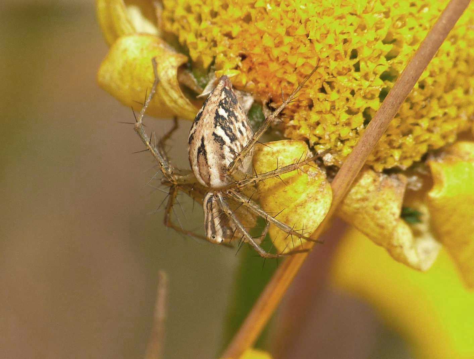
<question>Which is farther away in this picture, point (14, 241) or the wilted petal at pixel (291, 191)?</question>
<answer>Point (14, 241)</answer>
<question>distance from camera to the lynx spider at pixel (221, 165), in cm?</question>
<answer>5.0 cm</answer>
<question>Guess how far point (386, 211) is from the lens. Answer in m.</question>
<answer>0.051 m</answer>
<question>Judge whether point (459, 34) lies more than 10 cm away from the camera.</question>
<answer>No</answer>
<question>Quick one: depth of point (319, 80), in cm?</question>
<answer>4.8 cm</answer>
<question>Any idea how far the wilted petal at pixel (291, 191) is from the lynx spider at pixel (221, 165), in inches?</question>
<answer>0.2 in</answer>
